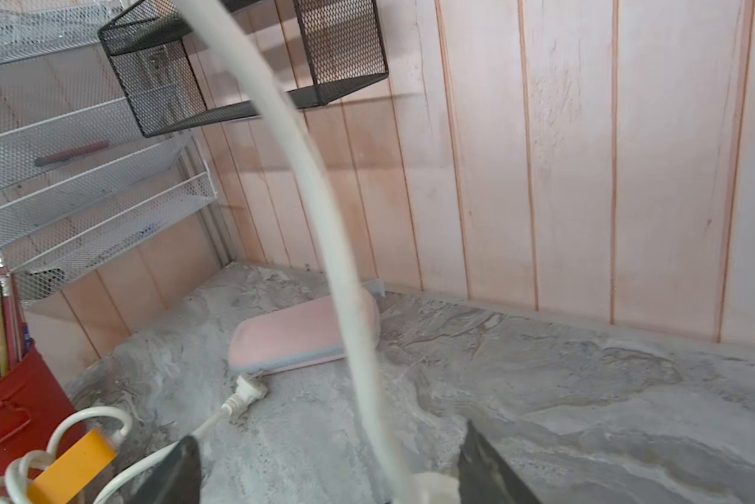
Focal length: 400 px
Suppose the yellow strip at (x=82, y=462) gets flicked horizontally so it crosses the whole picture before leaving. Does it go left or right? right
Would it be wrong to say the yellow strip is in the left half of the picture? no
